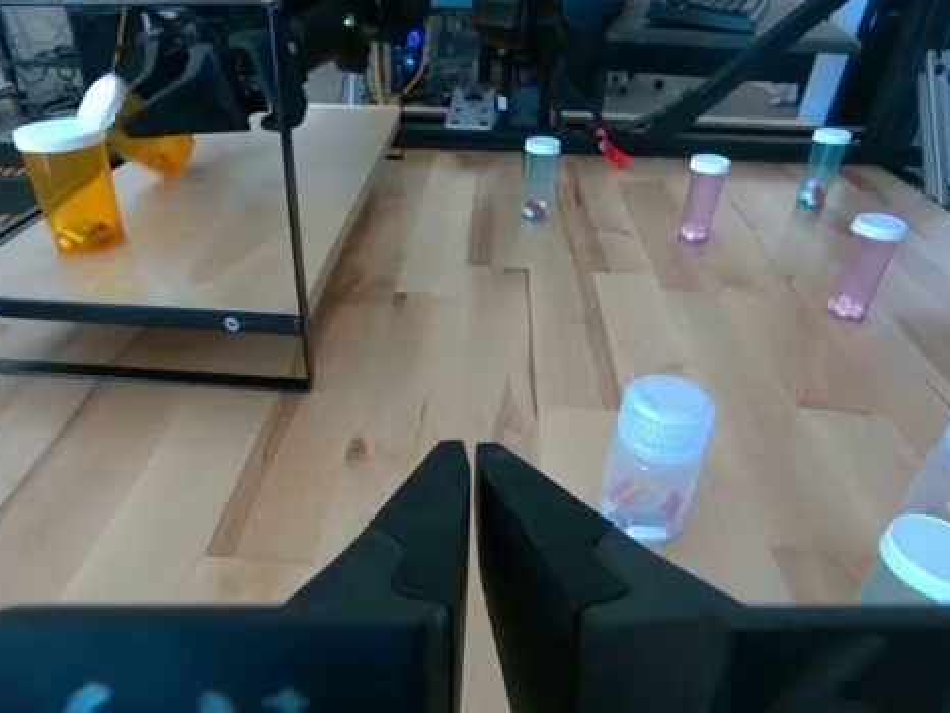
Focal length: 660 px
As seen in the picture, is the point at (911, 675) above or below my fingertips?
below

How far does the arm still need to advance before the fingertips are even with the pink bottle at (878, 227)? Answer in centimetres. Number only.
27

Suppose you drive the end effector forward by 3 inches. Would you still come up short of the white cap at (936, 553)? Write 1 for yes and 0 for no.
0

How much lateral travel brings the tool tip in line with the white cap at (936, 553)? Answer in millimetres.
134 right

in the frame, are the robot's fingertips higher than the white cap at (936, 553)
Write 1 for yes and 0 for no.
1

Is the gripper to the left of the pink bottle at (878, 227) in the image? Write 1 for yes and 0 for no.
1

